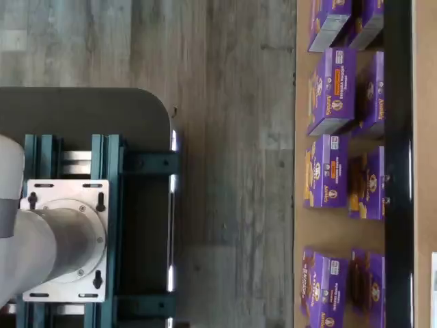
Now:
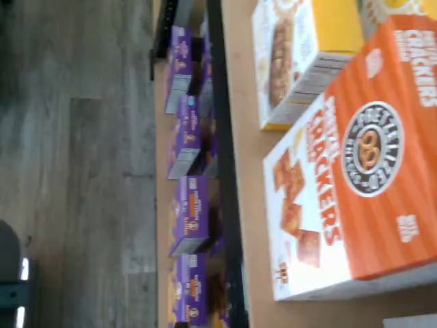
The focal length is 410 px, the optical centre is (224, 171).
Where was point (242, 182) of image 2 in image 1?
[420, 58]
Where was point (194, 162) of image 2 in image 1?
[340, 32]
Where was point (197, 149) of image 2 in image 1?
[346, 16]
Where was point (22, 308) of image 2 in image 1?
[174, 175]
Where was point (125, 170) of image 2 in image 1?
[262, 42]
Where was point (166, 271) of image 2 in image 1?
[304, 150]
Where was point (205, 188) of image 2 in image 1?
[353, 63]
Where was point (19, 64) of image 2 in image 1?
out of view
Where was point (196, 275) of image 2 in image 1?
[337, 158]
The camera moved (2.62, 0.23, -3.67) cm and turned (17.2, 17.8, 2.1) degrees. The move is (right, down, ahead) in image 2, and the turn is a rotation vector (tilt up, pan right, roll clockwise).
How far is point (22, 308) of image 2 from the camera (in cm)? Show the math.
In image 1: (174, 175)
Lens distortion: small
Corrected for the turn = (174, 175) rotated by (-17.2, -17.8, -2.1) degrees = (30, 315)
Parallax in x = 30 − 22 = 8 px, too small to triangulate
Depth by eye ≈ 66.5 cm
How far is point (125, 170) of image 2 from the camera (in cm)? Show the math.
In image 1: (262, 42)
Lens distortion: small
Corrected for the turn = (262, 42) rotated by (-17.2, -17.8, -2.1) degrees = (131, 170)
Parallax in x = 131 − 125 = 6 px, too small to triangulate
Depth by eye ≈ 114.5 cm
